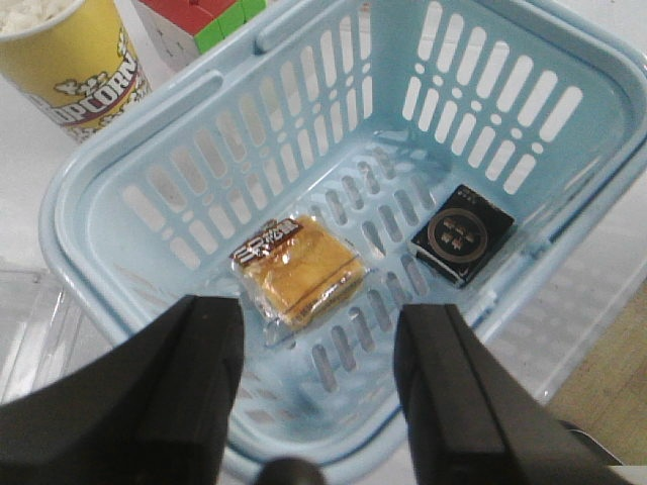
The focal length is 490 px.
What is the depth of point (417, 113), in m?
0.452
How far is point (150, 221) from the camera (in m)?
0.337
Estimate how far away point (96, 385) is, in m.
0.077
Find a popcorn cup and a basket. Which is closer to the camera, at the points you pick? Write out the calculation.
Popcorn cup: pixel (75, 65), depth: about 37.5 cm
Basket: pixel (345, 111), depth: about 43.5 cm
Comparison: 37.5 < 43.5
Answer: popcorn cup
